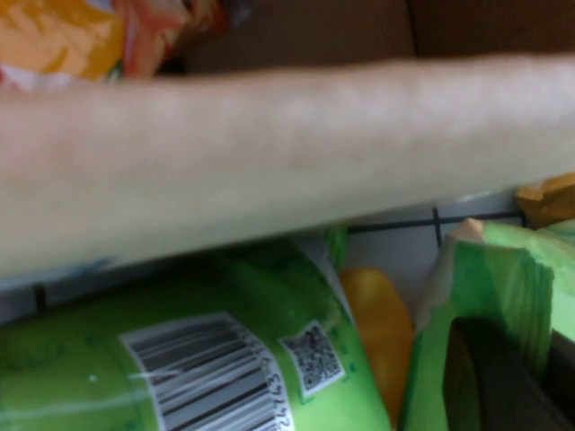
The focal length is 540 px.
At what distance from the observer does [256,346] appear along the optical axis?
123mm

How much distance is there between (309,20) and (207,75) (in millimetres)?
52

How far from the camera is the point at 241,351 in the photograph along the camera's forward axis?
120 mm

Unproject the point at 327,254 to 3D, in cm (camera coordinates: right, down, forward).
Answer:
(1.3, 1.0, 16.2)

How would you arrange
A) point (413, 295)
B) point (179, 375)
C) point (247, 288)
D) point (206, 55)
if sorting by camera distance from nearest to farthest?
point (179, 375) < point (247, 288) < point (206, 55) < point (413, 295)

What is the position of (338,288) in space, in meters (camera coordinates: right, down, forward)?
(0.016, 0.019, 0.156)

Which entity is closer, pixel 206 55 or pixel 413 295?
pixel 206 55

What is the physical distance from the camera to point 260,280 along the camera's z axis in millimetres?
137

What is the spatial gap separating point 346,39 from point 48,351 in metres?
0.173

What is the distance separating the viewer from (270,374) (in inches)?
4.86

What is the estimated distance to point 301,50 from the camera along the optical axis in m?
0.214

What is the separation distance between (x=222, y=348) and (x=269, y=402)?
1.7 cm

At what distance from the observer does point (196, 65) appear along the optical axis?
195 millimetres

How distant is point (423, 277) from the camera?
222 mm

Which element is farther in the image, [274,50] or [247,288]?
[274,50]

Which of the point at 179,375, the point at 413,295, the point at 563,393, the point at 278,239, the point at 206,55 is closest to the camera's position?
the point at 563,393

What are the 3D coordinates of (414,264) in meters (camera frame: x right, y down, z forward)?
(0.053, 0.017, 0.222)

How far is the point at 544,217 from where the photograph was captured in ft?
0.749

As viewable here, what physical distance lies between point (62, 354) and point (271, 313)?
4.9 cm

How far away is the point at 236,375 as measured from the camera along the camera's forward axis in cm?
11.8
